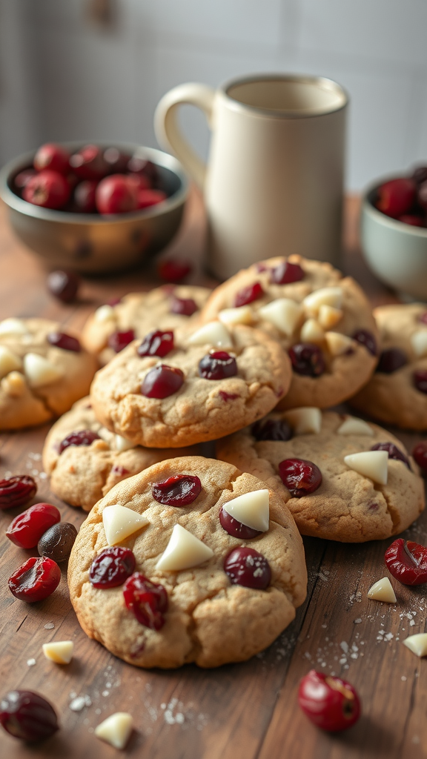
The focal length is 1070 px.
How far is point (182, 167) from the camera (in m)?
0.540
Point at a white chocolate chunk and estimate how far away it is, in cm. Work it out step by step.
Position in the image: (183, 551)
Edge pixels: (156, 564), (205, 543)
Size in the image = sqrt((205 - 156)^2 + (564 - 543)^2) = 53 px
Real size ≈ 1.7 cm
Distance from the camera = focal length * real size / size in the image = 1070 * 1.7 / 53 = 34.3 cm
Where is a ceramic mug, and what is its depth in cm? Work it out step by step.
Position in the image: (265, 165)
Edge pixels: (242, 79), (288, 253)
Size in the image = sqrt((288 - 242)^2 + (253 - 79)^2) = 180 px
Real size ≈ 8.3 cm
Distance from the camera = focal length * real size / size in the image = 1070 * 8.3 / 180 = 49.3 cm
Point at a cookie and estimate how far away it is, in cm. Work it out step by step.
Position in the image: (187, 568)
Edge pixels: (68, 583), (303, 551)
Size in the image = sqrt((303 - 68)^2 + (583 - 551)^2) = 237 px
Real size ≈ 7.5 cm
Distance from the camera = focal length * real size / size in the image = 1070 * 7.5 / 237 = 33.9 cm
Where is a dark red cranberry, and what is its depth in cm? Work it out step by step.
Position in the image: (32, 525)
Edge pixels: (11, 540), (55, 507)
Size in the image = sqrt((55 - 11)^2 + (540 - 507)^2) = 55 px
Real size ≈ 1.9 cm
Distance from the camera = focal length * real size / size in the image = 1070 * 1.9 / 55 = 37.0 cm
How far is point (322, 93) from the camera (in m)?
0.496
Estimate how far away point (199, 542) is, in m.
0.338
